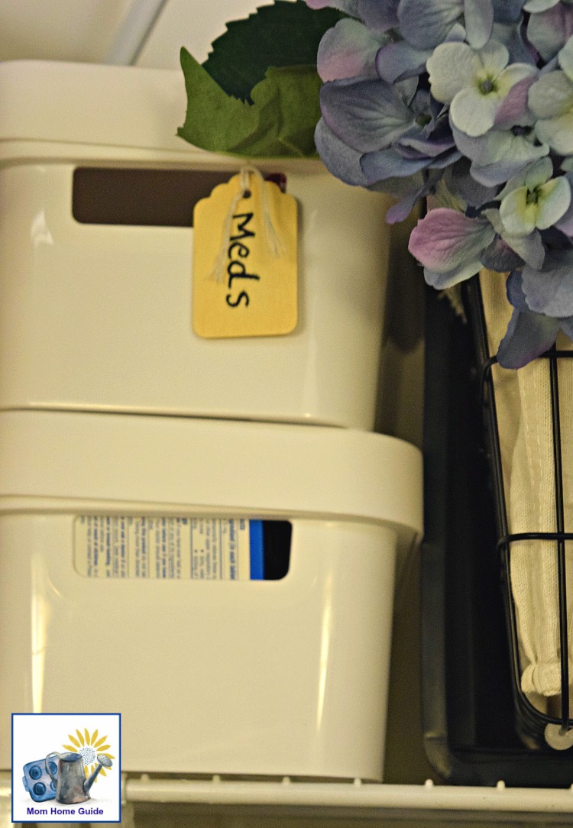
Input: Depth of the green artificial leaf at (255,120) from the viewer? In mm, please.
Output: Along the camera's viewing axis, the green artificial leaf at (255,120) is 544 mm out.
Input: Please report the distance between the lens and the white string tie. In mm, please.
Output: Measured from the camera, the white string tie is 563 mm away.
Input: Give me the depth of the yellow paper tag. In mm, please.
Output: From where the picture was taken, the yellow paper tag is about 559 mm away.
Input: Which has more distance from the camera: the artificial hydrangea flower at (474,82) or the spot at pixel (111,535)?
Output: Checking the spot at pixel (111,535) against the artificial hydrangea flower at (474,82), the farther from the camera turns out to be the spot at pixel (111,535).
Input: I need the actual distance from the artificial hydrangea flower at (474,82) to the yellow paper tag at (245,260), not the on-screen one. In mm, please.
Output: distance from the artificial hydrangea flower at (474,82) to the yellow paper tag at (245,260) is roughly 143 mm
Input: Let me know the depth of the spot at pixel (183,376). In mm, please.
Output: The depth of the spot at pixel (183,376) is 555 mm.
